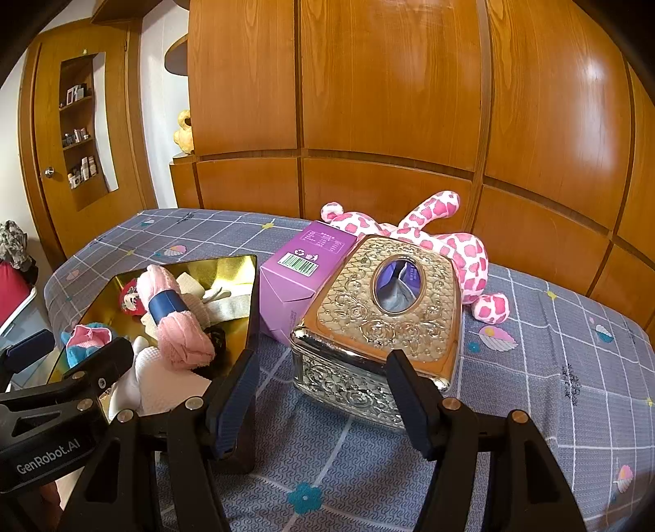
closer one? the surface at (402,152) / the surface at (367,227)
surface at (367,227)
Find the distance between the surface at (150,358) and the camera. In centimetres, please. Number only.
18.4
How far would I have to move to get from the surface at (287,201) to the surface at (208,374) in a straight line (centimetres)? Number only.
47.5
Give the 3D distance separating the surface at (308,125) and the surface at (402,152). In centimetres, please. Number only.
21.0
